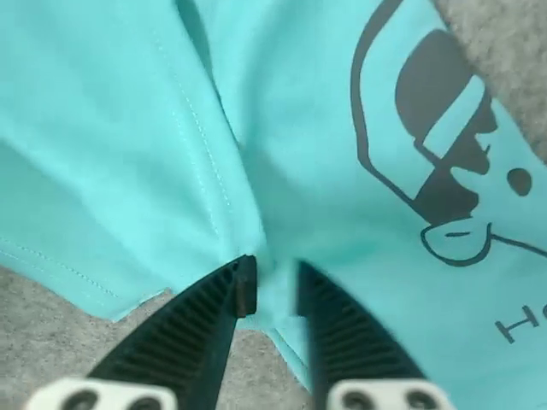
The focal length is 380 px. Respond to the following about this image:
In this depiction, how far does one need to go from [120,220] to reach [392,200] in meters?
0.11

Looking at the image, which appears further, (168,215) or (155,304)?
(155,304)

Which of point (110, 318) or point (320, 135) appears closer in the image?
point (320, 135)

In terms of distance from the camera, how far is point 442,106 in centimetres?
13.5

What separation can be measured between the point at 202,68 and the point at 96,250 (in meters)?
0.09

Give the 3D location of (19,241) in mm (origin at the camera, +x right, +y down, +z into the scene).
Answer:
(-112, 15, 164)

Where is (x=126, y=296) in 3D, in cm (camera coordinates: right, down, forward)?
(-6.8, 4.0, 17.1)

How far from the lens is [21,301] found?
18.5 cm

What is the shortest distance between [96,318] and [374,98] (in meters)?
0.16

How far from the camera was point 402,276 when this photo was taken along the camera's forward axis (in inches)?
6.22

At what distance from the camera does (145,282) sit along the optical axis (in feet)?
0.55

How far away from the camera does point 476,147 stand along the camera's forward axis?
13.9cm

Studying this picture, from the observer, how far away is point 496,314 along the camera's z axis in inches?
6.40

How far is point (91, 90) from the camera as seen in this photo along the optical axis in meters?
0.14

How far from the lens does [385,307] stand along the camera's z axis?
162 millimetres

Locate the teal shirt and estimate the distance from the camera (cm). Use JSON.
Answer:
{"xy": [299, 128], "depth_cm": 13.8}

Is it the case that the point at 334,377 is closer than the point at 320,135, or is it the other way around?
the point at 334,377
